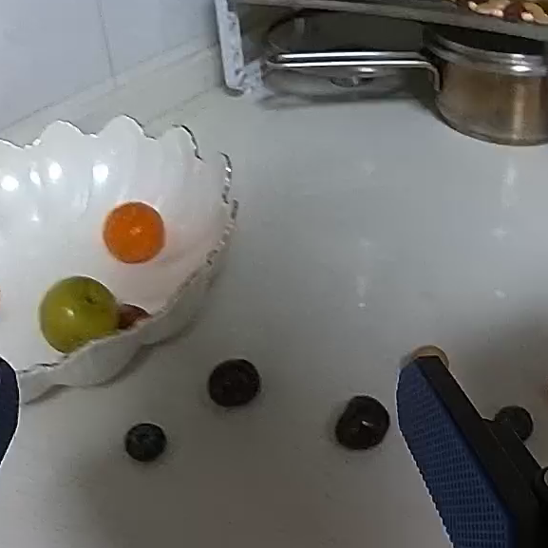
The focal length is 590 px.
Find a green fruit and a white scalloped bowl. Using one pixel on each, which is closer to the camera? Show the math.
Green fruit: at (79, 310), depth: about 32.8 cm
White scalloped bowl: at (21, 219), depth: about 47.7 cm
Depths: 32.8 < 47.7
Closer: green fruit
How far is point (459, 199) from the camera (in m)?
0.444
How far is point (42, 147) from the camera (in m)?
0.493
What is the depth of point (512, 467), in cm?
7.3
